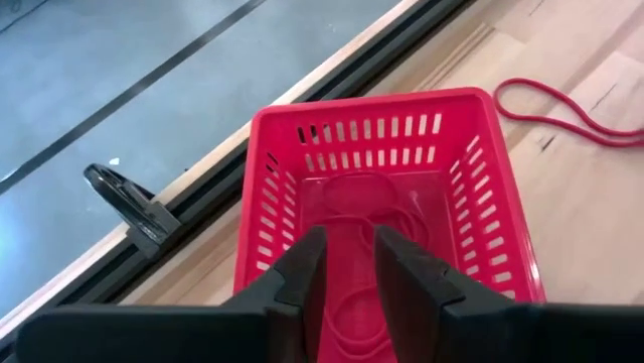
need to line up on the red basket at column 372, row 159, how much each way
Right: 1.7 cm; up: 0.4 cm
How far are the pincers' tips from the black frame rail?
15.3 cm
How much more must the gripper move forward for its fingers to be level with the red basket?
8.5 cm
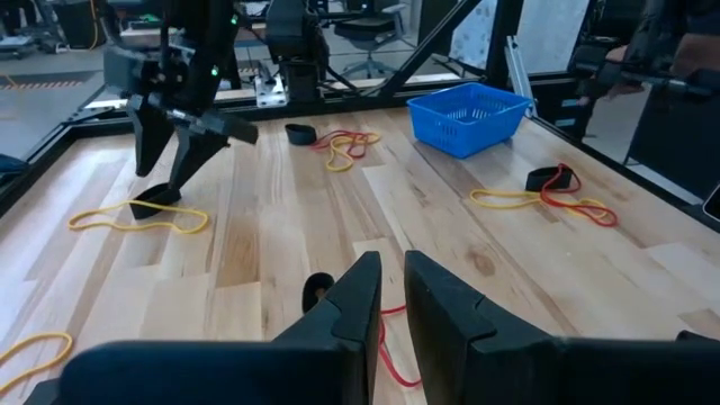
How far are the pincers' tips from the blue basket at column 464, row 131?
39.2 cm
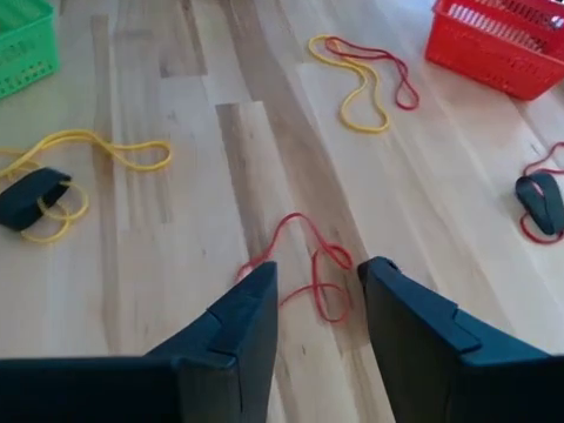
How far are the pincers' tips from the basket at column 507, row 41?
36.7 cm
